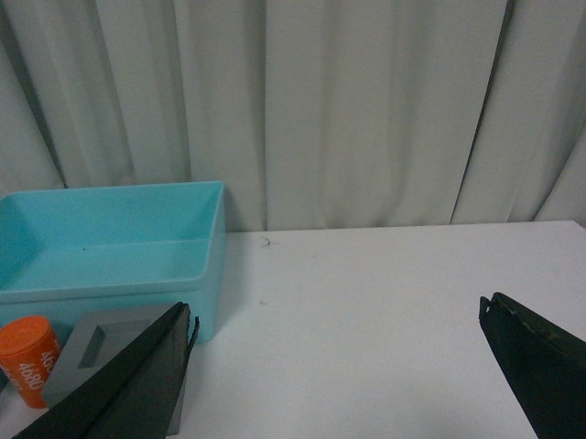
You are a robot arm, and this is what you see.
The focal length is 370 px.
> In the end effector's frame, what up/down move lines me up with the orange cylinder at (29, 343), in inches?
7.2 in down.
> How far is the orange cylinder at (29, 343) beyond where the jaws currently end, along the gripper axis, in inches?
Approximately 5.8 in.
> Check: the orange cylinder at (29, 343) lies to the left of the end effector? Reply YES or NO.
YES
